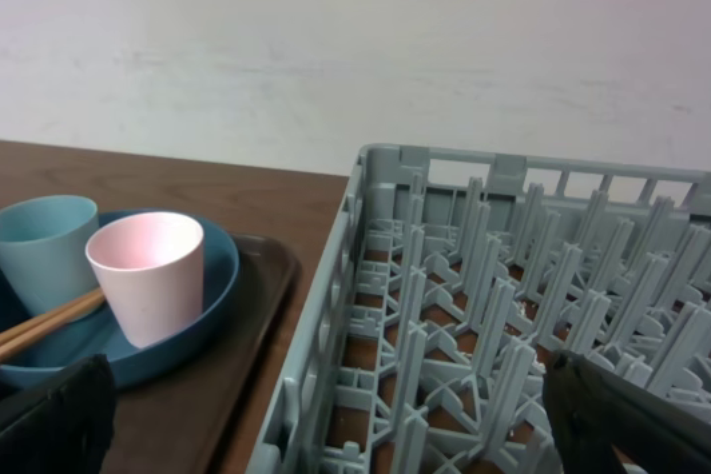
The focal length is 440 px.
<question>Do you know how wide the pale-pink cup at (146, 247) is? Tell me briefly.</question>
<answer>Just about 2.7 inches.</answer>
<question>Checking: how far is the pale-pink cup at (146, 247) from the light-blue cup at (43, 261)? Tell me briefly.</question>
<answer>Looks like 2.6 inches.</answer>
